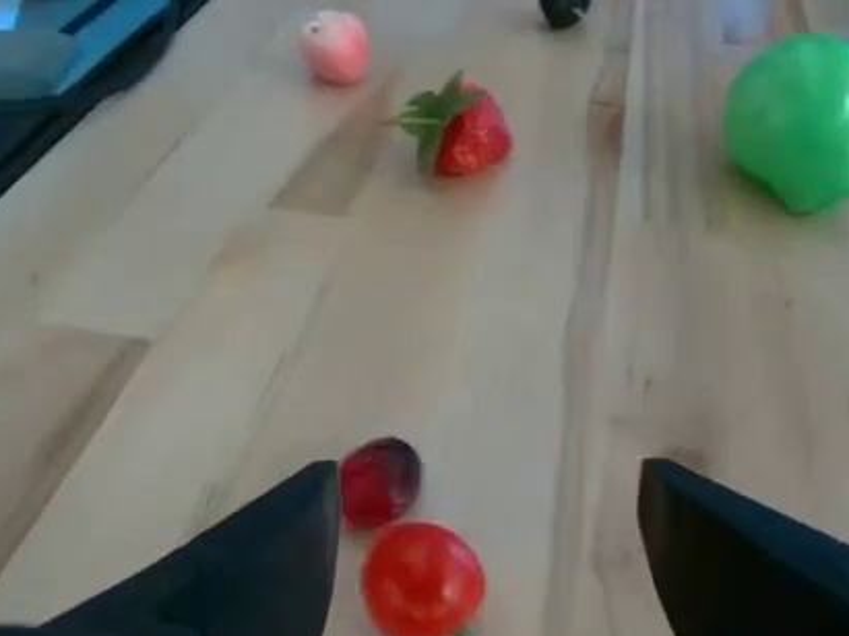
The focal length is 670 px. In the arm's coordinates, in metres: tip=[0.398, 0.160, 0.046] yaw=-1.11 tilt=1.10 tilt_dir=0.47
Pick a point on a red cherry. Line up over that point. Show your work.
Red cherry: pixel (383, 465)
Going straight down, the gripper lands at: (489, 603)
Error right in the image ≈ -0.024 m
Error up in the image ≈ 0.032 m
Image right, in the arm's axes = (cos(yaw), sin(yaw)) = (cos(-1.11), sin(-1.11)) = (0.445, -0.896)
Image up, in the arm's axes = (-sin(yaw), cos(yaw)) = (0.896, 0.445)
Move = error right × image right + error up × image up = -0.024 × (0.445, -0.896) + 0.032 × (0.896, 0.445) = (0.018, 0.036) m
Goal = tip + move = (0.398, 0.160) + (0.018, 0.036) = (0.416, 0.196) m
Length of the move = √(0.018² + 0.036²) = 0.040 m
Lined up before moving (within 0.02 m)? 0.040 ≥ 0.02, so no
